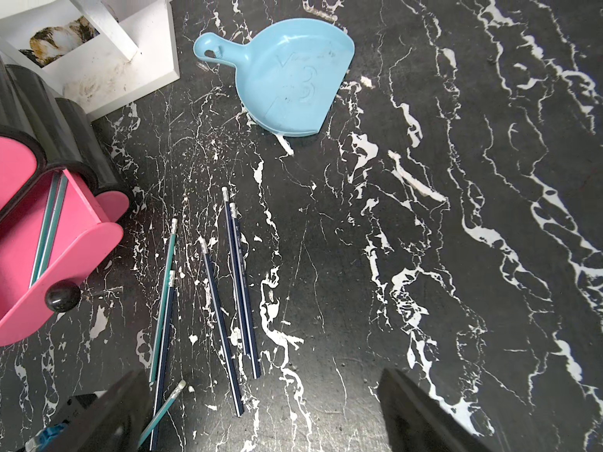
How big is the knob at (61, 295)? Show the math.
True size ≈ 2.9 cm
Edge pixels: (54, 284), (71, 309)
Size in pixels = sqrt((71 - 54)^2 + (309 - 284)^2) = 30 px
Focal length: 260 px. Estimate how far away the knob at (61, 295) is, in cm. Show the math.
Distance from the camera = focal length * true size / size in pixels = 260 * 2.9 / 30 = 25.1 cm
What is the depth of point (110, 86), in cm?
42.4
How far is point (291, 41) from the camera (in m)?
0.343
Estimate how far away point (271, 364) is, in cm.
27.6
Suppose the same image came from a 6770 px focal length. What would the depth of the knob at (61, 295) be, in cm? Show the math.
Distance from the camera = focal length * true size / size in pixels = 6770 * 2.9 / 30 = 654.4 cm
